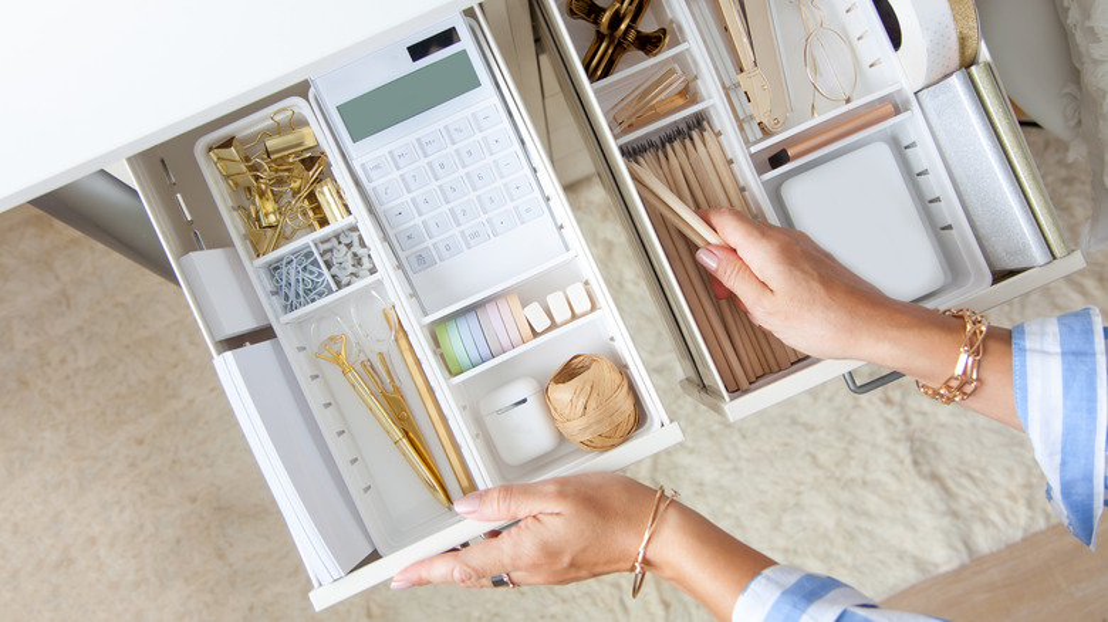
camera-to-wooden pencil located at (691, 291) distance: 0.54 m
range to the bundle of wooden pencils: 0.56 m
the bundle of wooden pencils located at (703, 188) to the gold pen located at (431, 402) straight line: 0.24 m
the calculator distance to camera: 0.53 m
